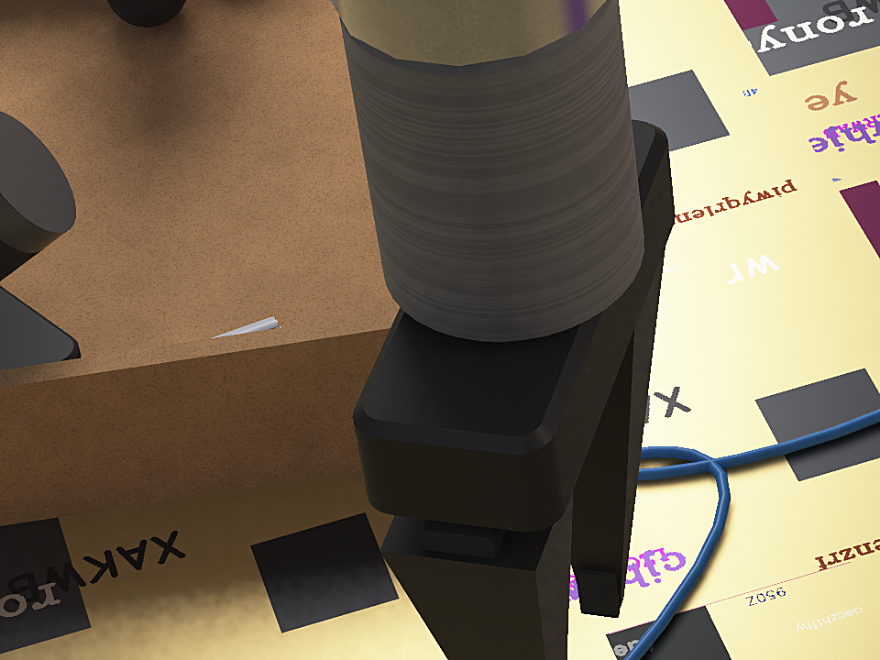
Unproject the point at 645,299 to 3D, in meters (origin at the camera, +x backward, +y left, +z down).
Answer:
(-0.818, -0.048, -0.007)

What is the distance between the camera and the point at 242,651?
1.38 m

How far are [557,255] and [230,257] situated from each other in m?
0.82

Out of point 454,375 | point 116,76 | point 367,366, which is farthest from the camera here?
point 116,76

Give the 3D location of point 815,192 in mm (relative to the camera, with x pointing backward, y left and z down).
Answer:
(-1536, -163, -59)

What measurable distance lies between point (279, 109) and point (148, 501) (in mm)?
249

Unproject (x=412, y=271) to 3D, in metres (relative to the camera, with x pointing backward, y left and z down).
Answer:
(-0.746, 0.006, -0.012)

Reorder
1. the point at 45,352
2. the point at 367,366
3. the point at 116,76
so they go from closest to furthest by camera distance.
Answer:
the point at 367,366, the point at 45,352, the point at 116,76

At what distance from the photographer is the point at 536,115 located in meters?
0.71

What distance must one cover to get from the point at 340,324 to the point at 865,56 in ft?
1.09

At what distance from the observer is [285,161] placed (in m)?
1.59

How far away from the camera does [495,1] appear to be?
68.9cm

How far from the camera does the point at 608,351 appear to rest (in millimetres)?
768

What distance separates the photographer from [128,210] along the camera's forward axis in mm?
1576

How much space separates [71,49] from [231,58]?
0.08 metres

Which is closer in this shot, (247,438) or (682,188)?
(247,438)

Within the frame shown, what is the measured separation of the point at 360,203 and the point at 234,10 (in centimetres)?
16.1

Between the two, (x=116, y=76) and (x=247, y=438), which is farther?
(x=116, y=76)

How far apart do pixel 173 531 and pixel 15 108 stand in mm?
294

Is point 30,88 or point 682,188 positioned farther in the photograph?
point 30,88

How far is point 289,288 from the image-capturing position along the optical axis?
60.05 inches

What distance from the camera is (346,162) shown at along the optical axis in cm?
158.3

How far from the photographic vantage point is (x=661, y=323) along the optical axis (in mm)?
1487
